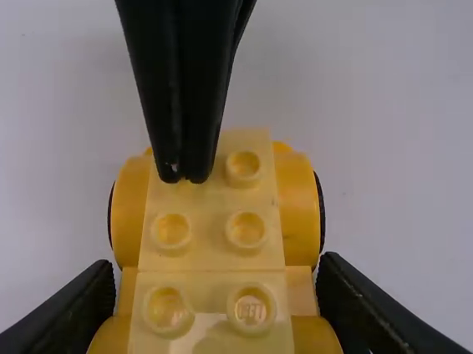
What left-right and up-down translation of the end effector aligns it with the yellow studded plastic block at (217,225), leaving depth alone? [cm]
It needs 0.1 cm right and 2.8 cm up.
In this picture, how far from the camera is the yellow studded plastic block at (217,225)? [cm]
Looks like 7.2 cm.
